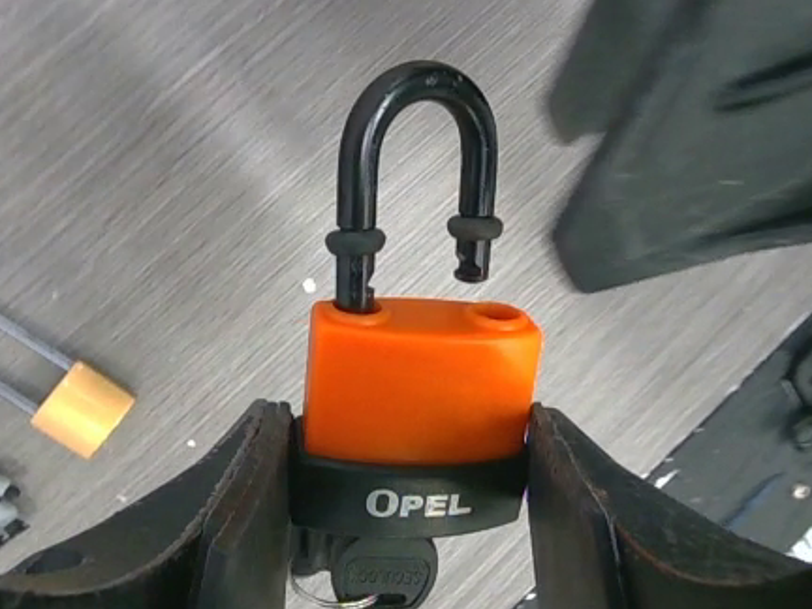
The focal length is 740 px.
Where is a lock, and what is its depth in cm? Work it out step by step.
Position in the image: (418, 390)
Endpoints: (338, 293), (526, 314)
Apparent size = sqrt((526 - 338)^2 + (314 - 293)^2) = 189 px
Actual size: about 3.5 cm
Depth = focal length * actual size / apparent size = 740 * 3.5 / 189 = 13.7 cm
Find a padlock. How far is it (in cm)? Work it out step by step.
Position in the image: (83, 406)
Endpoints: (8, 400), (44, 343)
Apparent size = sqrt((44 - 8)^2 + (400 - 343)^2) = 67 px
Actual size: about 2.5 cm
Depth = focal length * actual size / apparent size = 740 * 2.5 / 67 = 27.6 cm
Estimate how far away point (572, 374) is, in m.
0.357
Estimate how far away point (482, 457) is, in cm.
13.4
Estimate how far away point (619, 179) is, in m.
0.141
